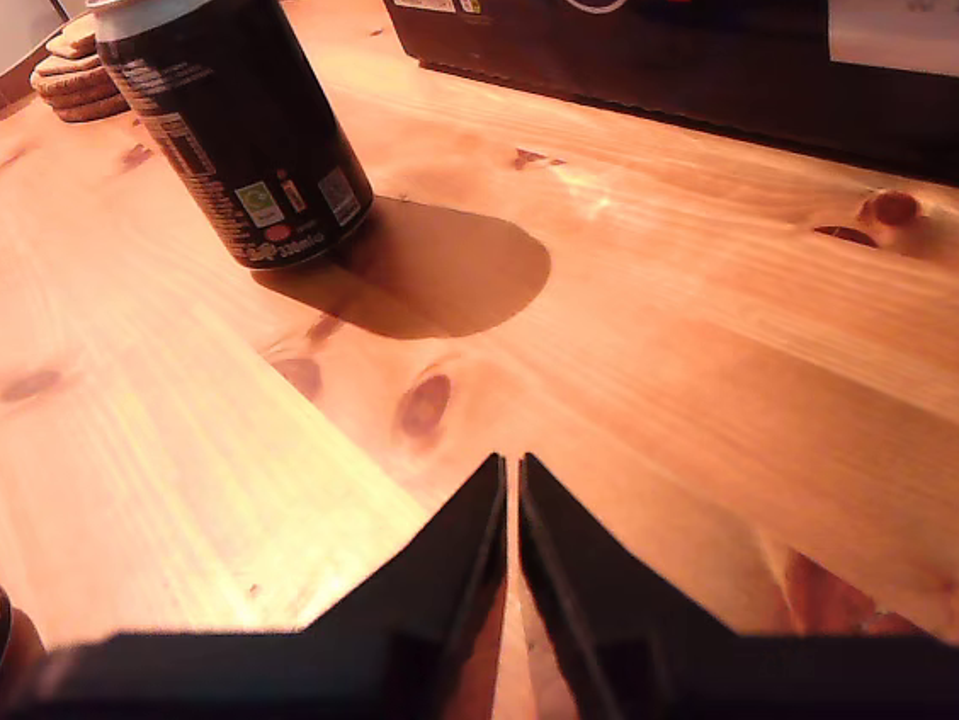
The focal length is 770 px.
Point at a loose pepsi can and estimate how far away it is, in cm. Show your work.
Pixel: (233, 106)
Opposite edges: (162, 152), (311, 67)
Apparent span = sqrt((311 - 162)^2 + (152 - 67)^2) = 172 px
Actual span ≈ 6.3 cm
Distance from the camera = focal length * actual span / apparent span = 770 * 6.3 / 172 = 28.2 cm
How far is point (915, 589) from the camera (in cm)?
14.6
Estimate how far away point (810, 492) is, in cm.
16.7
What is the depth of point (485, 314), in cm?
25.2
